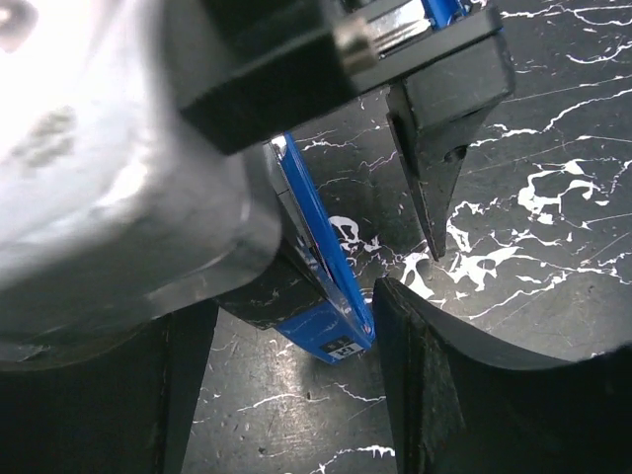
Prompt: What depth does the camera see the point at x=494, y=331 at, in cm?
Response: The camera is 20.8 centimetres from the point at x=494, y=331.

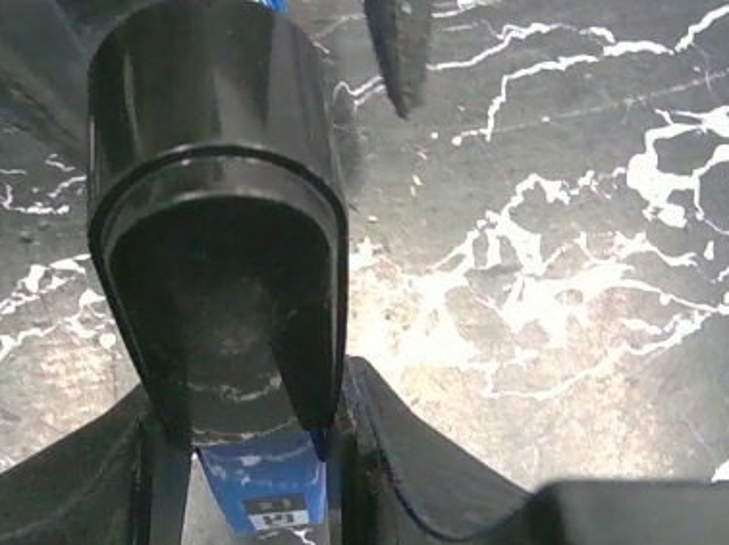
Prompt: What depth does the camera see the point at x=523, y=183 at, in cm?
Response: The camera is 23.5 centimetres from the point at x=523, y=183.

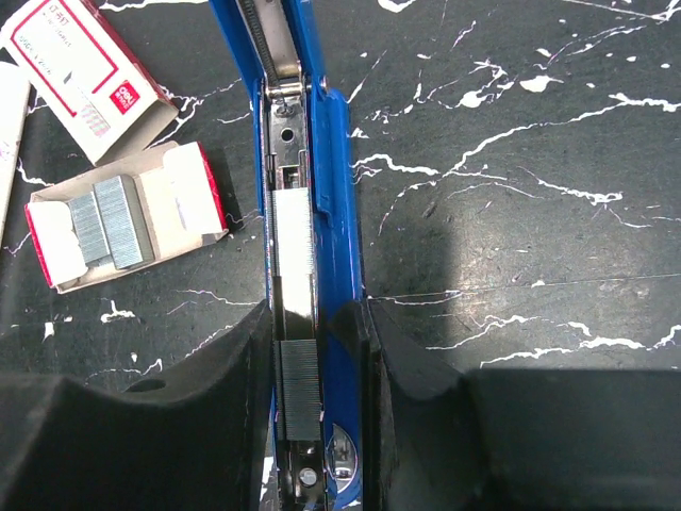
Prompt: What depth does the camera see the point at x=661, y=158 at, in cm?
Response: The camera is 13.8 centimetres from the point at x=661, y=158.

